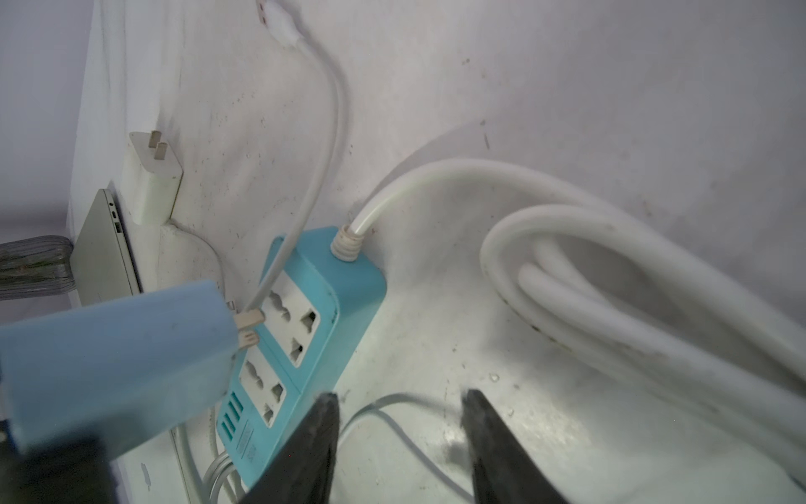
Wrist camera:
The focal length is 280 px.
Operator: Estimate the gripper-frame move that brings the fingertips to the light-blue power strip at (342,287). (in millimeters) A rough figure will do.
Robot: Approximately 24 millimeters to the left, 21 millimeters up and 35 millimeters forward.
